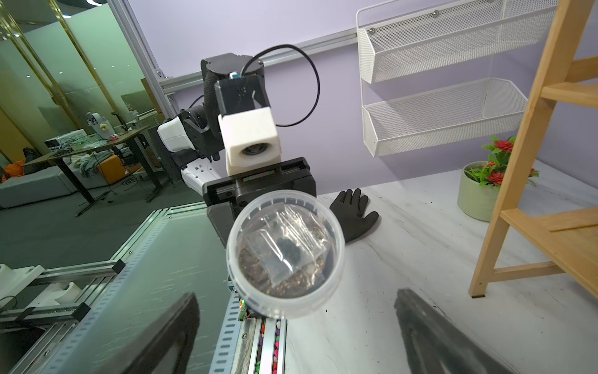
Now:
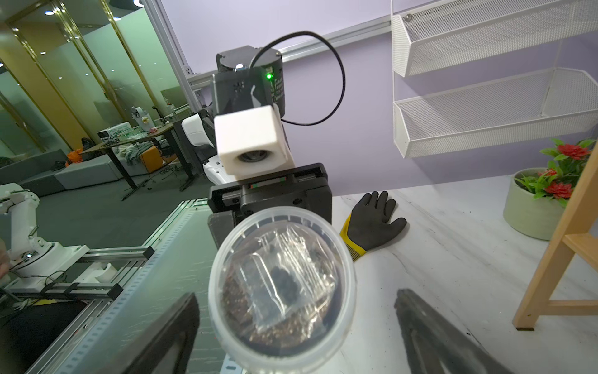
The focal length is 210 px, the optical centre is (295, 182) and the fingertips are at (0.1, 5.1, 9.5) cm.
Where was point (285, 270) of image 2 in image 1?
[288, 239]
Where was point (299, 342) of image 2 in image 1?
[306, 289]
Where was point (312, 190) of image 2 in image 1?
[299, 179]
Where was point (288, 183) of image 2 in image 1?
[277, 175]
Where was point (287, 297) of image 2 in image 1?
[293, 258]
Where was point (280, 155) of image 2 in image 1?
[277, 148]
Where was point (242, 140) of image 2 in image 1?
[248, 134]
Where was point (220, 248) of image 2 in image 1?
[232, 229]
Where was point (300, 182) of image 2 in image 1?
[287, 174]
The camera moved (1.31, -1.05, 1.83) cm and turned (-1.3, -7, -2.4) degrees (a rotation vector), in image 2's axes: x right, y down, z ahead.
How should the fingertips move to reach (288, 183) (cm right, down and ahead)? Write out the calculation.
Same point in image 1: (277, 175)
Lens distortion: small
With the camera's turn undone = (277, 175) rotated by (1.3, 7, 2.4) degrees = (303, 170)
Shift in x = 303 - 288 = 15 px
Pixels from centre = 303 - 295 = 8 px
Depth = (focal length · move right - pixels from centre · move ahead) / shift = (210 · 1.31 - 8 · 1.83) / 15 = (275.1 - 14.64) / 15 = 260.46 / 15 = 17.4 cm
Right of the camera = (x - centre x) · depth / focal length = (288 - 295) · 17.4 / 210 = -0.6 cm
Down from the camera = (y - centre y) · depth / focal length = (183 - 182) · 17.4 / 210 = 0.1 cm
Offset = (right, down, depth) - fingertips = (-0.6, 0.1, 17.4) - (0.1, 5.1, 9.5) = (-0.7, -5.0, 7.9) cm
Between the fingers? no
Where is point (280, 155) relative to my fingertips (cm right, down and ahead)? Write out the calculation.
Same point in image 1: (277, 148)
Lens distortion: small
With the camera's turn undone = (277, 148) rotated by (1.3, 7, 2.4) degrees = (304, 143)
Shift in x = 304 - 280 = 24 px
Pixels from centre = 304 - 295 = 9 px
Depth = (focal length · move right - pixels from centre · move ahead) / shift = (210 · 1.31 - 9 · 1.83) / 24 = (275.1 - 16.47) / 24 = 258.63 / 24 = 10.8 cm
Right of the camera = (x - centre x) · depth / focal length = (280 - 295) · 10.8 / 210 = -0.8 cm
Down from the camera = (y - centre y) · depth / focal length = (155 - 182) · 10.8 / 210 = -1.4 cm
Offset = (right, down, depth) - fingertips = (-0.8, -1.4, 10.8) - (0.1, 5.1, 9.5) = (-0.9, -6.5, 1.3) cm
Between the fingers? no
